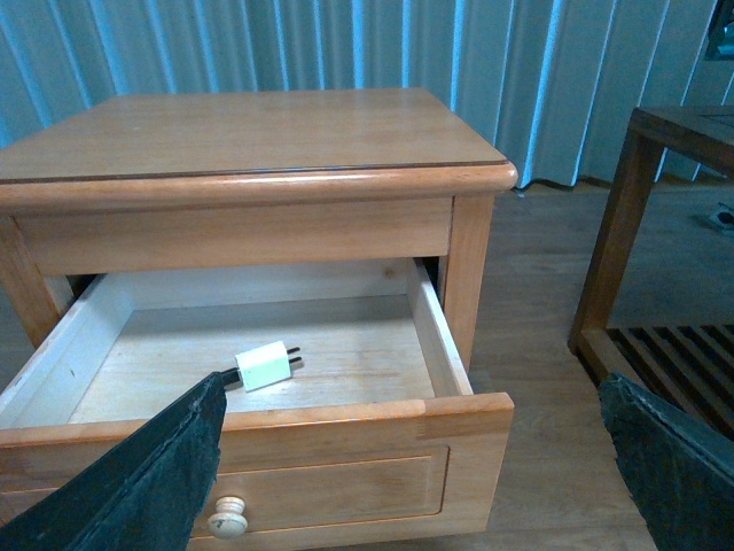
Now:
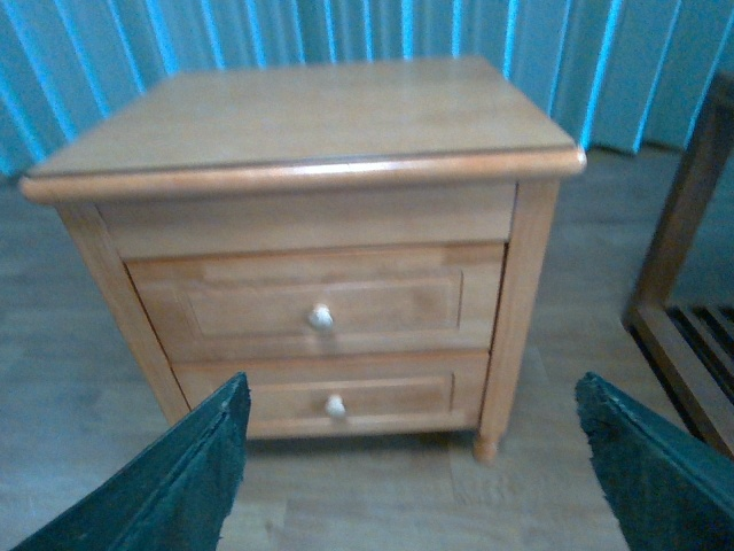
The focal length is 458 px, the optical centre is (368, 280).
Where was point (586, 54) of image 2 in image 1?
[526, 96]
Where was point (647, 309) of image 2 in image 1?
[590, 332]
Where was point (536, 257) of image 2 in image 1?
[475, 272]
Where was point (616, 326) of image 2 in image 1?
[563, 350]
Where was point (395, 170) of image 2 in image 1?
[330, 181]
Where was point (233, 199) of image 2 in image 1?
[164, 210]
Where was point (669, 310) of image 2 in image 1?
[610, 332]
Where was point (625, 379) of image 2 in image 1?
[572, 401]
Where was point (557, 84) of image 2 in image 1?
[501, 123]
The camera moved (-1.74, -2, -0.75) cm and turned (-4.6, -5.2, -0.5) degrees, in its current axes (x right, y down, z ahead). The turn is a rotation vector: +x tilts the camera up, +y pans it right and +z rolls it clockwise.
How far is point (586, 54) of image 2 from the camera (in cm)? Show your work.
Match in image 1: (526, 96)
Lens distortion: small
With the camera's turn undone = (526, 96) rotated by (4.6, 5.2, 0.5) degrees = (583, 45)
Shift in y = 45 - 54 = -9 px, too small to triangulate
Depth by eye: about 149.5 cm
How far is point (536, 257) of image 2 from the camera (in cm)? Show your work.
Match in image 1: (475, 272)
Lens distortion: small
With the camera's turn undone = (475, 272) rotated by (4.6, 5.2, 0.5) degrees = (521, 236)
Shift in y = 236 - 257 = -21 px
Pixels from centre = 236 - 280 = -44 px
Depth = (focal length * move down - pixels from centre * move ahead) / shift = (458 * (-2) - (-44) * (-0.75)) / (-21) = (-916 - 33) / (-21) = -949 / (-21) = 45.2 cm
